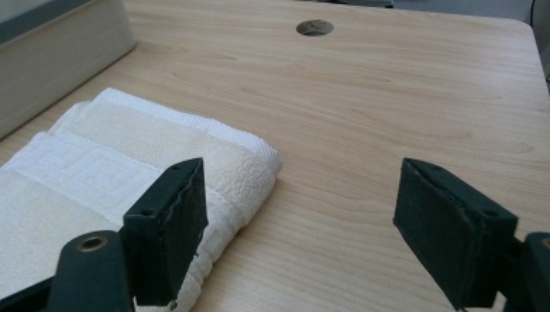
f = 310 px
Q: Guess how far point (x=487, y=127) is from the lens. I need it in cm. Return JSON.
A: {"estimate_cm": 25.2}
Q: Give me the range from the camera to point (x=347, y=298). I need it in cm. Return JSON.
A: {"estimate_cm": 16.8}
Q: Estimate how far from the lens point (x=409, y=309) is. I need it in cm. Return JSON.
A: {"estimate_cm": 16.1}
Q: Quick one: depth of point (x=153, y=44) (cm)? Return JSON.
A: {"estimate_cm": 40.6}
Q: Please tell me the depth of point (x=189, y=172) as seen from the camera. I need it in cm. Return JSON.
A: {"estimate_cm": 8.5}
Q: Please tell me the depth of point (x=165, y=75) as seen from the camera. I need it in cm. Return JSON.
A: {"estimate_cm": 34.9}
Q: Could you tell me how far apart point (x=165, y=75) and point (x=487, y=127) really are (cm)? Return JSON.
A: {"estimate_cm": 32.3}
Q: distance from camera to point (x=185, y=230) (cm)? Return JSON.
A: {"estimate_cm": 7.7}
